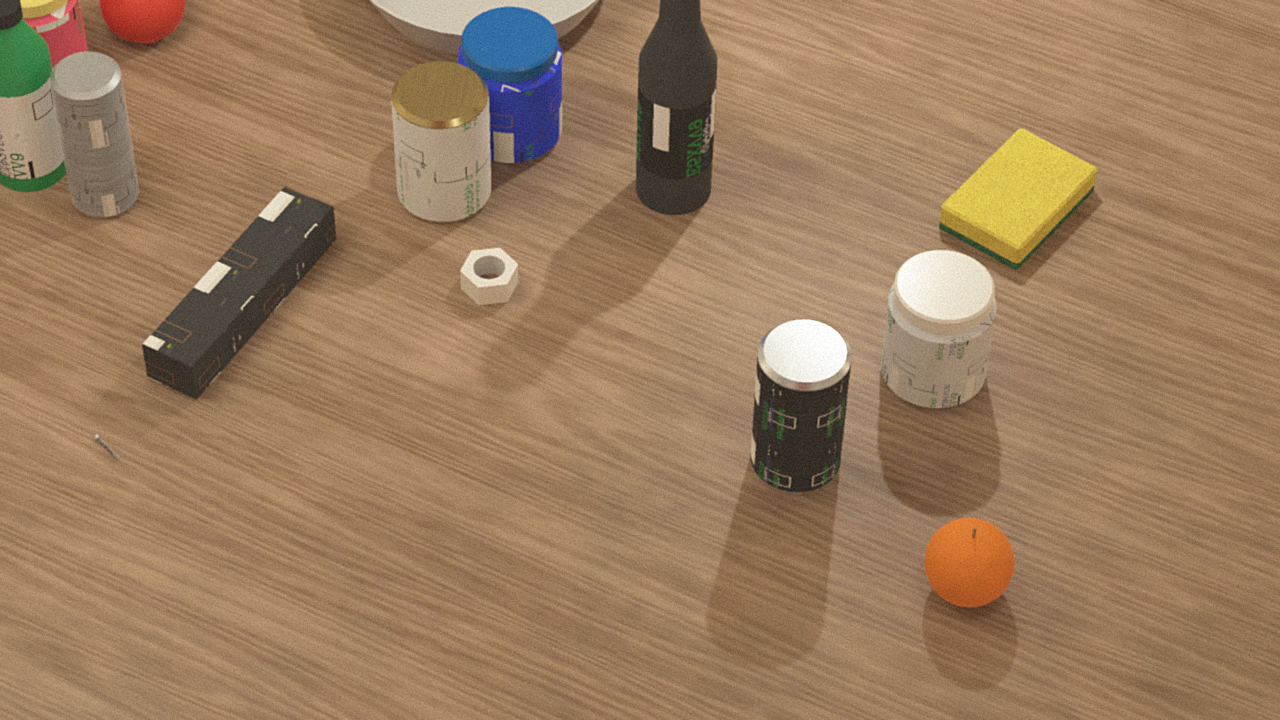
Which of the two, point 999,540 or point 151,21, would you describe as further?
point 151,21

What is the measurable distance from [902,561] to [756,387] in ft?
0.532

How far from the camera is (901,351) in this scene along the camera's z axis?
7.187ft

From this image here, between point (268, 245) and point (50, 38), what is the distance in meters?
0.263

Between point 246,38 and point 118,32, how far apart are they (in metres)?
0.105

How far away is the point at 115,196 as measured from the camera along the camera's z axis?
2.322 meters

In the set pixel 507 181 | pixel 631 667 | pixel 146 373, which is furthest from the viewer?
pixel 507 181

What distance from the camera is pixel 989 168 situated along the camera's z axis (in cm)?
235.7

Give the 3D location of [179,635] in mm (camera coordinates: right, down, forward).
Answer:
(-319, 191, 2077)

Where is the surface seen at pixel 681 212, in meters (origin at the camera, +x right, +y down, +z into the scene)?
(0.033, -0.116, 2.352)

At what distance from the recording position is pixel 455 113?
226.7cm

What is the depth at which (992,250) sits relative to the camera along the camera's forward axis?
7.618ft

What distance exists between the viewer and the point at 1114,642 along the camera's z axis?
208.7 cm

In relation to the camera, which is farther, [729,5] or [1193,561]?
[729,5]

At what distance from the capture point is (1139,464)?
7.196 ft

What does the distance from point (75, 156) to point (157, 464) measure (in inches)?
10.60

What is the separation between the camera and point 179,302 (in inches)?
89.88
